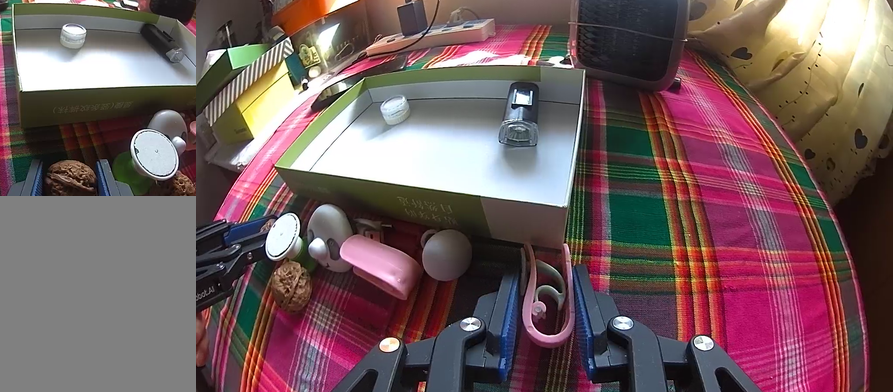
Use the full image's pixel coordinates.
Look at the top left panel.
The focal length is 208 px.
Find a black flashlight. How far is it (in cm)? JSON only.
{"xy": [162, 42], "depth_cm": 23.9}
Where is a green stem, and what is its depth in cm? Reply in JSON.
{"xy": [131, 176], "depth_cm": 12.1}
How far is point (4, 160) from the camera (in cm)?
12.9
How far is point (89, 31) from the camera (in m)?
0.250
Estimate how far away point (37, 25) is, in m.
0.230
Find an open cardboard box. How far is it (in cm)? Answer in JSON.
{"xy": [103, 106], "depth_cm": 14.4}
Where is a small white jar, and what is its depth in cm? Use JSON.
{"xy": [73, 36], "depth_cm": 20.6}
